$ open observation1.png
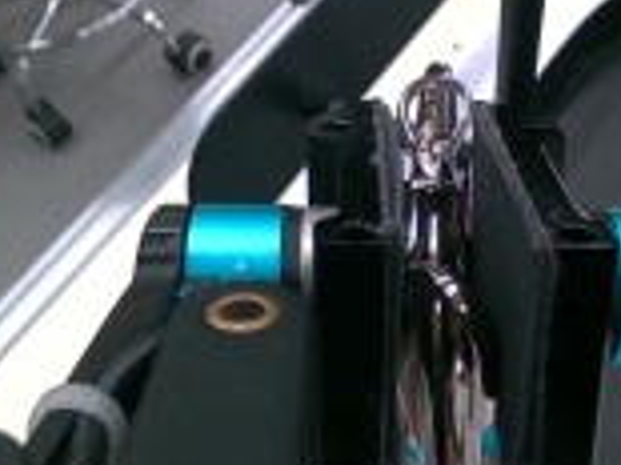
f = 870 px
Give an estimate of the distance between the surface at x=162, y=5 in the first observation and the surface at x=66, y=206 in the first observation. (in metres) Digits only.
0.408
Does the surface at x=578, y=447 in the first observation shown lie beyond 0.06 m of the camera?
yes
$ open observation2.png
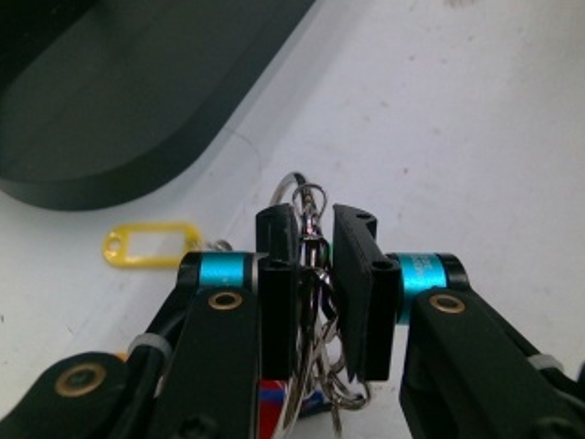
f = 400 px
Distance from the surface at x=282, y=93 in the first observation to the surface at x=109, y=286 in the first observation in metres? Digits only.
0.251
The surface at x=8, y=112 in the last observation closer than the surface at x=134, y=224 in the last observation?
no
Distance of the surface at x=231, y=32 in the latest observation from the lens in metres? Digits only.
0.253
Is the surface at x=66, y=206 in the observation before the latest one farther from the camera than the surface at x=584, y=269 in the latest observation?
yes
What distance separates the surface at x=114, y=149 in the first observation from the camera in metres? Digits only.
1.283
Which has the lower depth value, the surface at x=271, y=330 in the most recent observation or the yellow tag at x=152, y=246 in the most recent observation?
surface at x=271, y=330 in the most recent observation
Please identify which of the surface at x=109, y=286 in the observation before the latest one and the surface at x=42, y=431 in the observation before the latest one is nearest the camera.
surface at x=42, y=431 in the observation before the latest one
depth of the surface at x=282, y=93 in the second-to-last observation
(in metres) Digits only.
0.134
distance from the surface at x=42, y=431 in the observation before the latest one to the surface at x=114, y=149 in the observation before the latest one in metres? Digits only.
1.251
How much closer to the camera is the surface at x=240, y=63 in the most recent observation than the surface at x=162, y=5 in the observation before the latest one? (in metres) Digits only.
1.236
